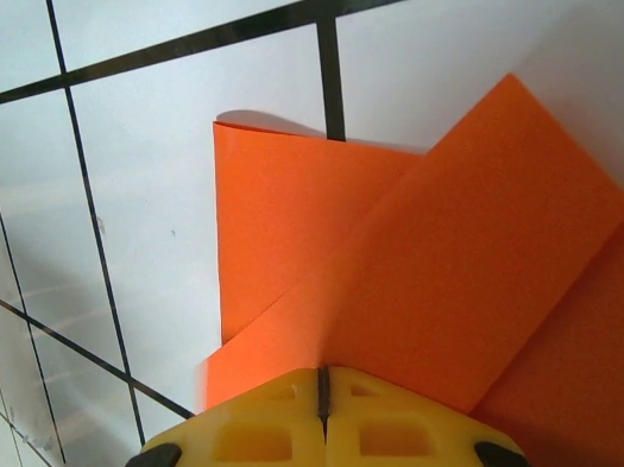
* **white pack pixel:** not in this picture
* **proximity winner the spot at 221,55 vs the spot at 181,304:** the spot at 221,55
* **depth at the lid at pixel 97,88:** not visible
